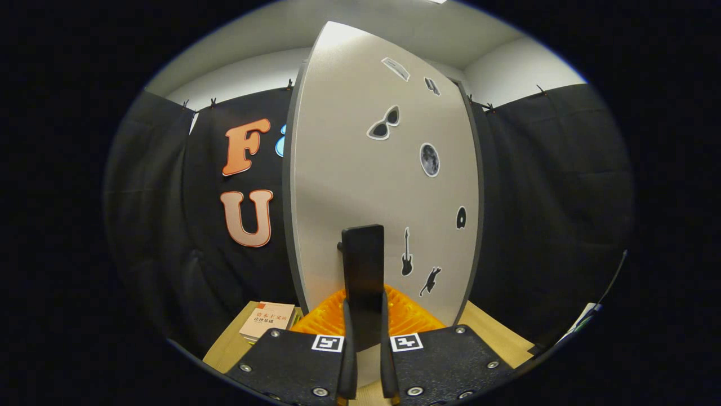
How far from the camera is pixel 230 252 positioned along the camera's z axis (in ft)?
2.171

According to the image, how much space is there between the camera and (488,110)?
0.860 m

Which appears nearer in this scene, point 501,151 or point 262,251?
point 262,251

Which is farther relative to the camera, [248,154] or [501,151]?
[501,151]

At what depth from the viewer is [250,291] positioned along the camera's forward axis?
2.240 ft

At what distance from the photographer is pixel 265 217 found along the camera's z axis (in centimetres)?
67.1

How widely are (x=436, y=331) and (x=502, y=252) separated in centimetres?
112.8

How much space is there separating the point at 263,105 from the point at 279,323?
107.8 centimetres

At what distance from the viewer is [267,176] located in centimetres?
66.9

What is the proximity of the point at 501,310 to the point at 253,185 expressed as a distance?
5.254 ft

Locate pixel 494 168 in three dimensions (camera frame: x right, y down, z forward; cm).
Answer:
(76.6, -28.7, 87.8)

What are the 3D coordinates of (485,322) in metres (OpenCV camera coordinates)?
(0.454, 0.485, 0.456)

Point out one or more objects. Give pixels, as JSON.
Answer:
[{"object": "dark handle", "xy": [363, 270]}, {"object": "wooden table", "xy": [225, 344]}, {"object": "sticker-covered cabinet door", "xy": [350, 169]}]

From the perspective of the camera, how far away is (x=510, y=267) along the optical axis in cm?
79.2

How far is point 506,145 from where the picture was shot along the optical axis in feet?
2.678

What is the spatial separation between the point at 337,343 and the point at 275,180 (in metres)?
0.734

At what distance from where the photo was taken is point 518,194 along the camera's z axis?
2.577 feet

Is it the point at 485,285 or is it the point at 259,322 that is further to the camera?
the point at 485,285
